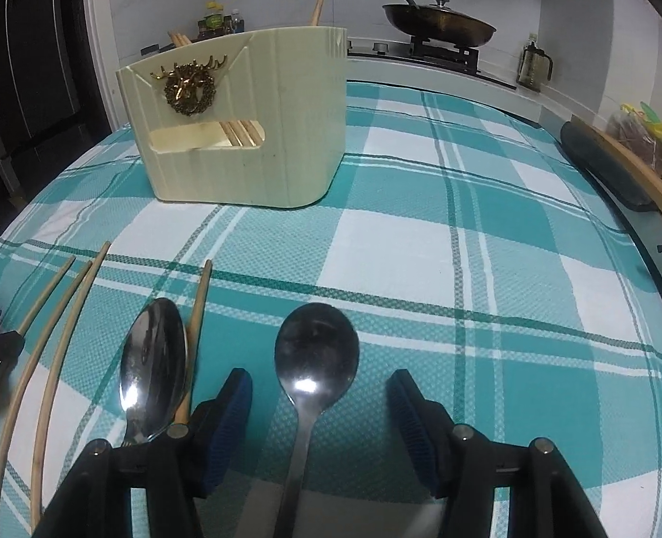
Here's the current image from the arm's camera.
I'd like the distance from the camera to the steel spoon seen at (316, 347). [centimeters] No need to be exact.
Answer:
Depth: 11 cm.
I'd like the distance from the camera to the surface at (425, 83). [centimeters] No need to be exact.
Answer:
Depth: 48 cm.
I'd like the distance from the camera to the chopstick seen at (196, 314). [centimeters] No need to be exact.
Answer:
Depth: 14 cm.
